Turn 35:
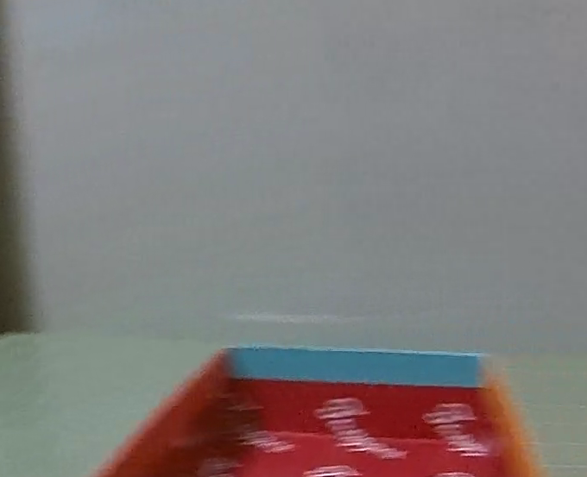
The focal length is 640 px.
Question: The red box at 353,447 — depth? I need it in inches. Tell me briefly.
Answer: 15 in.

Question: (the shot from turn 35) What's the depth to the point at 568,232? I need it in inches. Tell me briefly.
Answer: That's 23 in.

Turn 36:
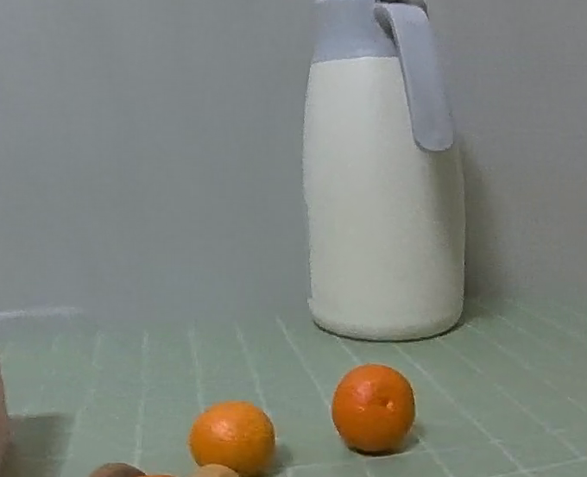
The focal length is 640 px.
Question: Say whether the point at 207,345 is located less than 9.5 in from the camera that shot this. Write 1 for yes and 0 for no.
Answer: 0

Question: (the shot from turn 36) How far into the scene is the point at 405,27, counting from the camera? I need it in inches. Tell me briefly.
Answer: Roughly 16 in.

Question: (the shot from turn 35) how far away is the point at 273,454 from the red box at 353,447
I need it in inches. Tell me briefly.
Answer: approx 2 in

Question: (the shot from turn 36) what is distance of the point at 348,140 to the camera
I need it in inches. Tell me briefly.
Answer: Depth: 18 in.

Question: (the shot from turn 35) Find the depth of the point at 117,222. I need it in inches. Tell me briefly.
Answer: Looks like 28 in.

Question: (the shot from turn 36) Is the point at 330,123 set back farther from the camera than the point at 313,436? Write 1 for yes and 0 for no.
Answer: 1

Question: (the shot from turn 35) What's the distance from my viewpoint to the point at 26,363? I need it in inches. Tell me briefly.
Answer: 22 in.

